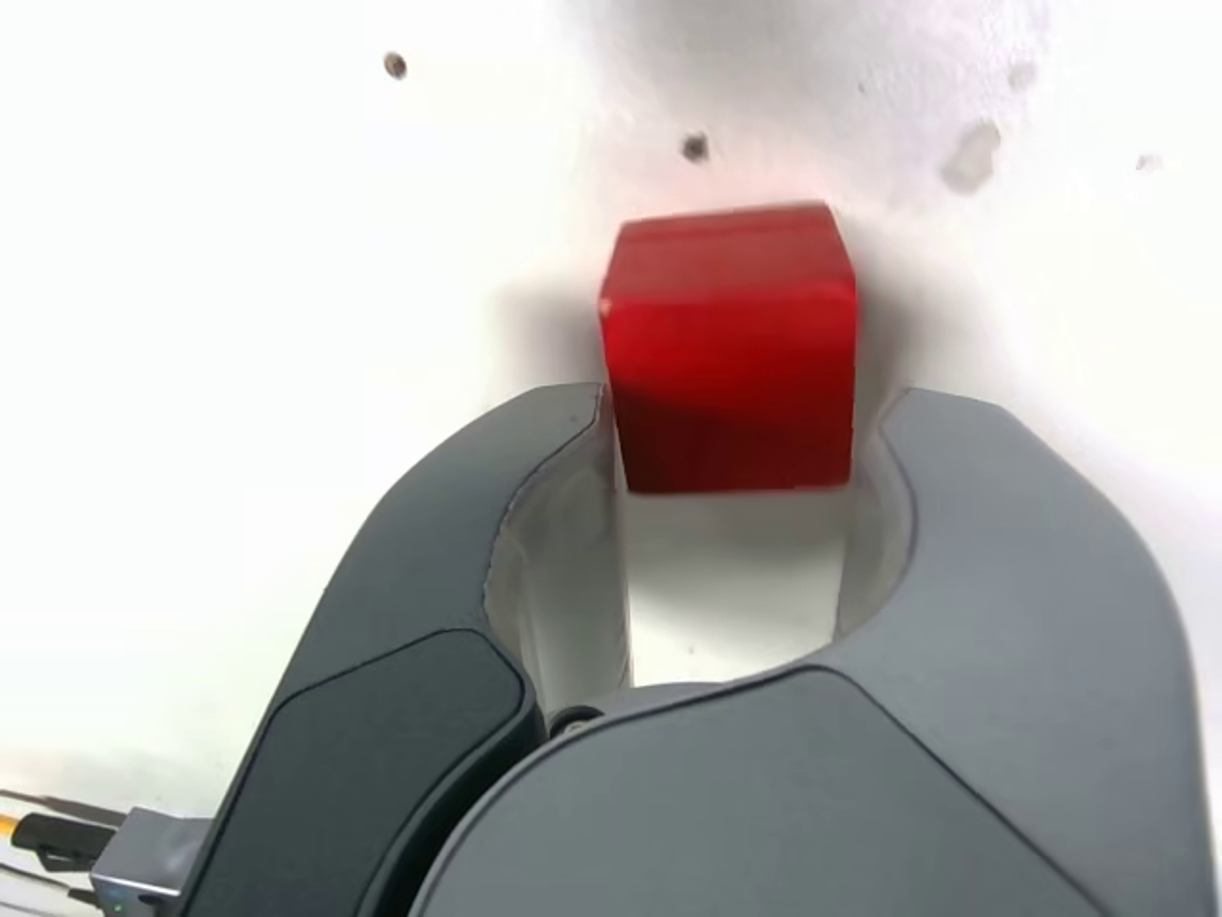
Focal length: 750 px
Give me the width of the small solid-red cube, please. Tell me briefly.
Width-wise, the small solid-red cube comes in at 1.5 inches.

